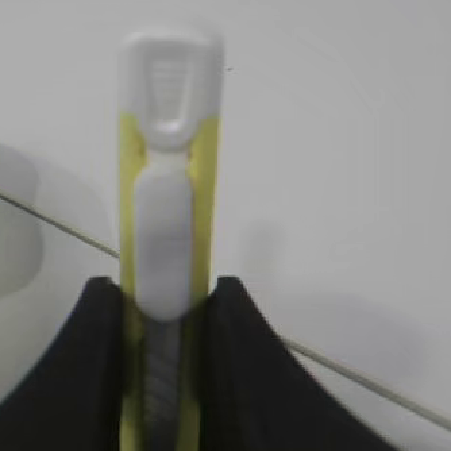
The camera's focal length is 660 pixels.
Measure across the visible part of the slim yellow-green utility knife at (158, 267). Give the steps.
Physical span ≈ 1.3 cm
Endpoints: (122, 267), (208, 267)
Span in the image = 208 - 122 = 86 px
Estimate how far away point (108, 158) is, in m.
0.393
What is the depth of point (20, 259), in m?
0.341
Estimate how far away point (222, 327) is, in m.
0.096
